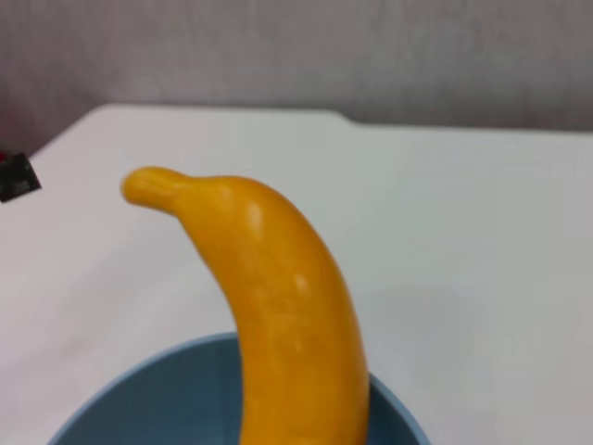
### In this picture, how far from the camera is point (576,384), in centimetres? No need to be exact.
About 32 centimetres

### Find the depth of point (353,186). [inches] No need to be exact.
About 20 inches

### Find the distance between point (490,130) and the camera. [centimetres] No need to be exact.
About 55 centimetres

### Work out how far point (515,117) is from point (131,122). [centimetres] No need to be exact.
About 47 centimetres

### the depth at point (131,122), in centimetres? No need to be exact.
About 74 centimetres

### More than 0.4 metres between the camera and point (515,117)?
Yes

